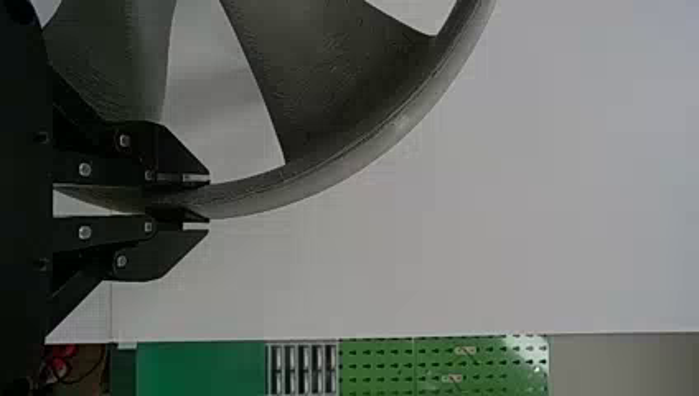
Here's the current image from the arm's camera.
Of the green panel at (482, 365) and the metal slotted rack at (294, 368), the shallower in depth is the metal slotted rack.
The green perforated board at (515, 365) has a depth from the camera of 1273 millimetres.
